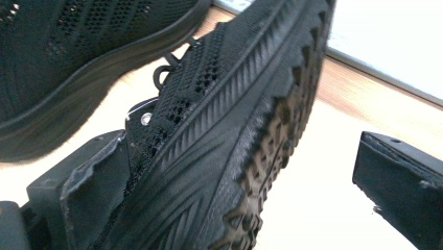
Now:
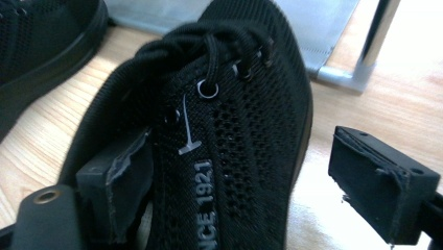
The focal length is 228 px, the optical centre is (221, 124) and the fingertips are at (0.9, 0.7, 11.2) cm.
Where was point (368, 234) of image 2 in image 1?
out of view
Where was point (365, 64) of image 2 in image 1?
out of view
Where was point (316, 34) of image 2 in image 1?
out of view
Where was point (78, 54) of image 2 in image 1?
[185, 29]
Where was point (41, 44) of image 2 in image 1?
[157, 13]
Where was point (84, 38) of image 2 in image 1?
[191, 14]
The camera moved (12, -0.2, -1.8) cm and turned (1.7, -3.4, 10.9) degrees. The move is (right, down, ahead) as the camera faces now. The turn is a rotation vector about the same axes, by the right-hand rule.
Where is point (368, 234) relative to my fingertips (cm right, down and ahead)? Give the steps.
Match in image 1: out of view, so can't triangulate
Estimated depth ≈ 12.5 cm
Right of the camera ≈ 8.2 cm
Down from the camera ≈ 6.1 cm
Offset = (right, down, depth) - fingertips = (8.2, 6.1, 12.5) - (0.9, 0.7, 11.2) = (7.3, 5.4, 1.3) cm
Between the fingers? no
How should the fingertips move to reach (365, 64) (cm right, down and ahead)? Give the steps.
Match in image 1: out of view, so can't triangulate
Estimated depth ≈ 15.3 cm
Right of the camera ≈ 9.8 cm
Down from the camera ≈ -4.1 cm
Offset = (right, down, depth) - fingertips = (9.8, -4.1, 15.3) - (0.9, 0.7, 11.2) = (8.9, -4.8, 4.1) cm
Between the fingers? no
